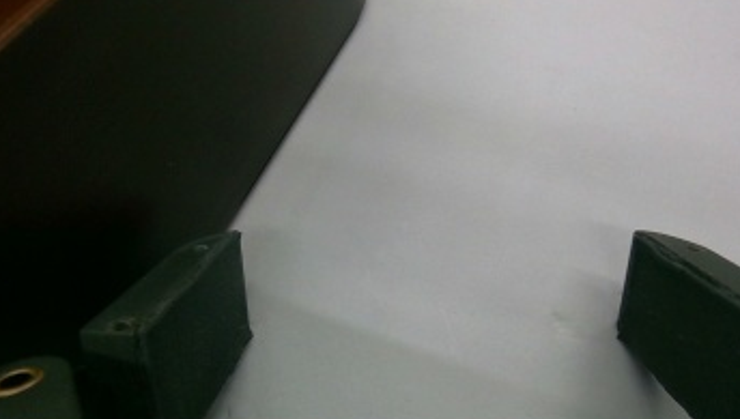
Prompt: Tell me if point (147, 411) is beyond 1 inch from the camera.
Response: Yes.

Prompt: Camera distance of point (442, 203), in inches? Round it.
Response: Somewhere near 6 inches.

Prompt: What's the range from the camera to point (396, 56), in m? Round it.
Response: Somewhere near 0.18 meters.

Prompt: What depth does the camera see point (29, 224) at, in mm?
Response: Its depth is about 94 millimeters.

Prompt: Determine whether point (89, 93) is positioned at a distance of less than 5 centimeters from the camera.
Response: No.

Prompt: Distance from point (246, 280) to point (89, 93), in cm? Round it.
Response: Close to 7 centimeters.

